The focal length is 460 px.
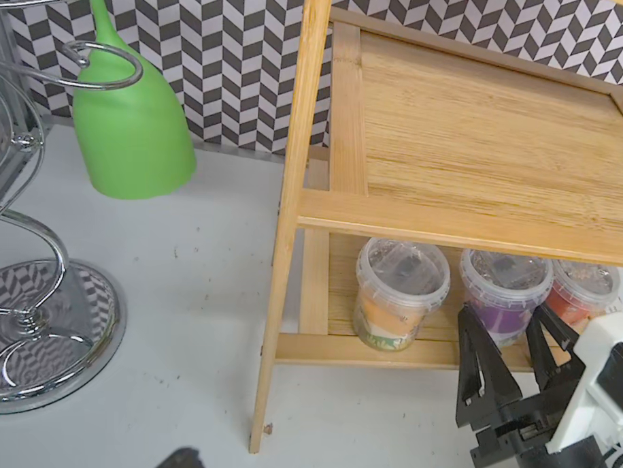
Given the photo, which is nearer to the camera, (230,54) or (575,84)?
(575,84)

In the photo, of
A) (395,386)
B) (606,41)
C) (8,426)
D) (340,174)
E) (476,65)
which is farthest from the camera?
(606,41)

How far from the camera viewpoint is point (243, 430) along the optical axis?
49.0 centimetres

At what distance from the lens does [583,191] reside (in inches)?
11.50

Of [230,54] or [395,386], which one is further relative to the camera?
[230,54]

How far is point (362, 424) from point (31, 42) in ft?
1.981

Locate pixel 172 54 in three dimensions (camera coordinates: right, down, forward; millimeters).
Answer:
(-178, -227, 645)

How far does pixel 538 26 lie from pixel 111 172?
55.6 cm

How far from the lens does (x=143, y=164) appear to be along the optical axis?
1.375 feet

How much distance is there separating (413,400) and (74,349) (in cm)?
35.0

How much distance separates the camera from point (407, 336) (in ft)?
1.140

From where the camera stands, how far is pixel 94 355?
0.506 metres

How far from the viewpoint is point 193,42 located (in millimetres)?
630

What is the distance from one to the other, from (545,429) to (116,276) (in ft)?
1.548

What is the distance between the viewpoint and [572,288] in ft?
1.140

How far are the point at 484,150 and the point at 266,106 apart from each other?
450 mm

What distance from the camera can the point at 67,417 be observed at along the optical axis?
48.6 cm

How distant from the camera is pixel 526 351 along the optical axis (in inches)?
14.65

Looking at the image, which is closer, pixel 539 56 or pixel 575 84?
pixel 575 84

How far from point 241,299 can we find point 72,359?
0.167 metres

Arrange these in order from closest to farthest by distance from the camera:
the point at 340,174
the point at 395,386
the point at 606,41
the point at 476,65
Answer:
the point at 340,174
the point at 476,65
the point at 395,386
the point at 606,41

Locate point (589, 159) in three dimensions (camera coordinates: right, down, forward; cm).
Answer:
(21.8, -5.5, 31.9)

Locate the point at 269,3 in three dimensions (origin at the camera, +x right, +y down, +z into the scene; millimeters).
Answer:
(-48, -276, 583)
